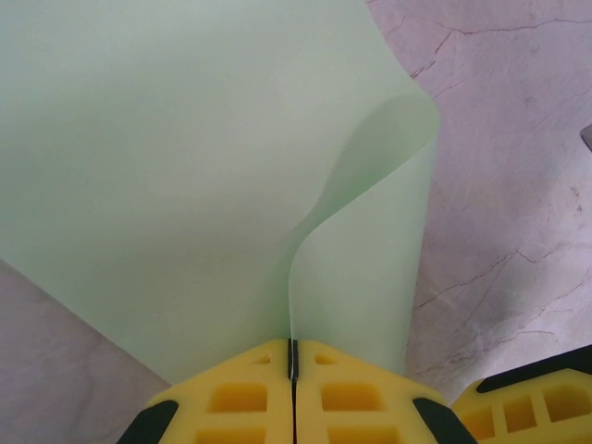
- Depth reading at pixel [487, 325]? Measure in mm. Digits only.
= 139
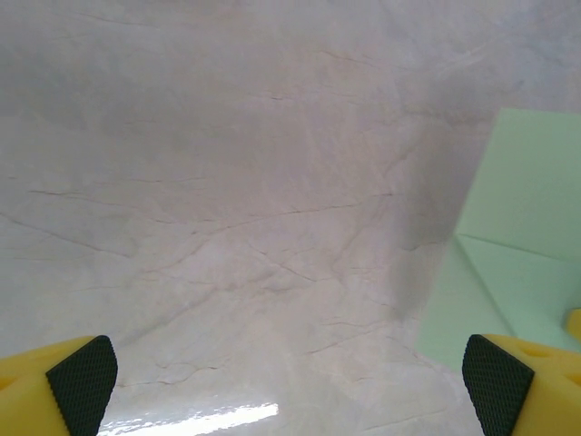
- Depth reading at pixel [295, 211]? Measure in mm. Digits only.
= 251
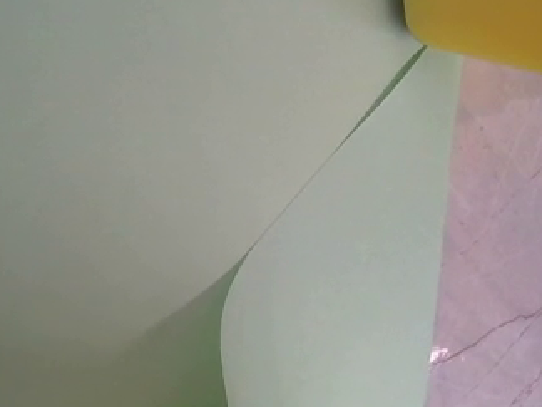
- Depth reading at pixel [57, 250]? Measure in mm. Digits only.
= 74
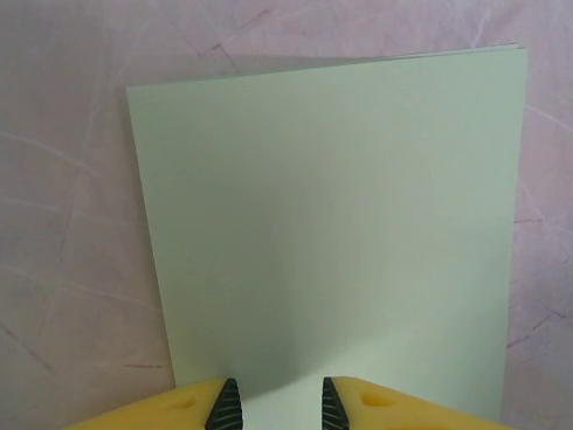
- Depth reading at pixel [40, 274]? Measure in mm. Digits only.
= 68
